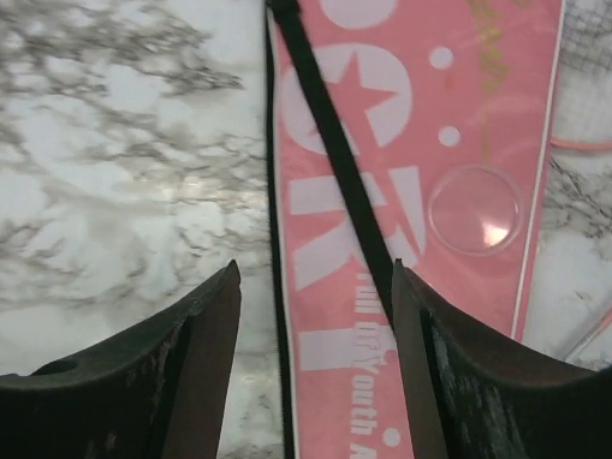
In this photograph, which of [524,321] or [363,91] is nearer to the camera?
[524,321]

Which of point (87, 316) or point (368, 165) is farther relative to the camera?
point (87, 316)

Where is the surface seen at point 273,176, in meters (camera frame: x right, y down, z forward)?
(-0.025, -0.042, 0.370)

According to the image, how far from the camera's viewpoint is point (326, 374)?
0.340 meters

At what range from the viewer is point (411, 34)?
1.181 ft

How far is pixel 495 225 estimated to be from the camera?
0.334 metres

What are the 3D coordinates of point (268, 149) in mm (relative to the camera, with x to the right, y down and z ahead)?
(-29, -63, 374)

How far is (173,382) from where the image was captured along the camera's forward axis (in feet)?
0.299

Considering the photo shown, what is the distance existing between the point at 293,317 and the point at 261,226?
8.6 cm

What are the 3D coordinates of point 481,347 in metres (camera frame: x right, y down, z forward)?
(0.031, 0.021, 0.083)

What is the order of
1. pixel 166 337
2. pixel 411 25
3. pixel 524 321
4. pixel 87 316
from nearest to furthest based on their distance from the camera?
pixel 166 337, pixel 524 321, pixel 411 25, pixel 87 316

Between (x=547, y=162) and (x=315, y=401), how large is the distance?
241 millimetres

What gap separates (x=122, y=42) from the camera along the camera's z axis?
1.385 feet

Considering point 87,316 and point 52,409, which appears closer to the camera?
point 52,409

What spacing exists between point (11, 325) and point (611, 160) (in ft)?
1.710

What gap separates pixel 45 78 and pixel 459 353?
1.521 ft

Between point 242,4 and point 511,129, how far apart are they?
25.1cm

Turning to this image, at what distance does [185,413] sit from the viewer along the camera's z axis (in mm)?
98

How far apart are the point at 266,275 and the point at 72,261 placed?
0.171 m

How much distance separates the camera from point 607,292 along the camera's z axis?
1.162ft

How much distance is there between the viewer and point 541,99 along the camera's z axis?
33.5 centimetres

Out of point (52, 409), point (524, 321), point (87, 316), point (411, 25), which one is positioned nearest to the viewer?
point (52, 409)

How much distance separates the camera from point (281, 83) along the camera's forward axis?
375 millimetres
